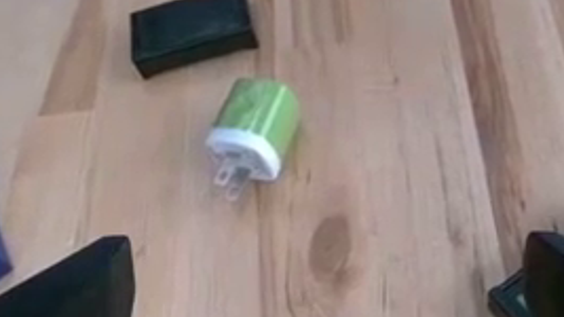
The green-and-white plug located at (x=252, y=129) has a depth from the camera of 28.3cm.
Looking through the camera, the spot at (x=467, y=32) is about 32.1cm away.
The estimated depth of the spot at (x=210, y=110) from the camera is 33.1cm.
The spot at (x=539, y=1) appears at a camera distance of 32.2cm.
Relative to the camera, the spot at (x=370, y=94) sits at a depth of 31.6cm.
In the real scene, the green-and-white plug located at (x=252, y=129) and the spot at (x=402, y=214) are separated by 7.1cm, point to point.
